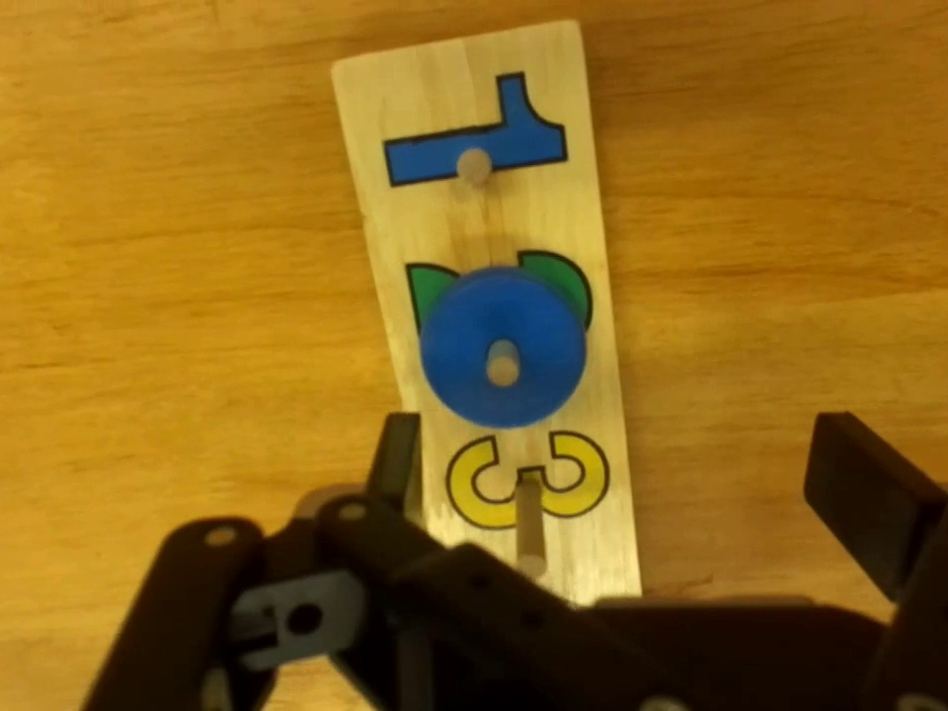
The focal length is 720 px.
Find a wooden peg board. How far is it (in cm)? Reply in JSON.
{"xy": [425, 95], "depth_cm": 15.6}
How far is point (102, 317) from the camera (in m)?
0.184
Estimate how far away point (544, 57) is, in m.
0.153
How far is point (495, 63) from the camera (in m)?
0.154
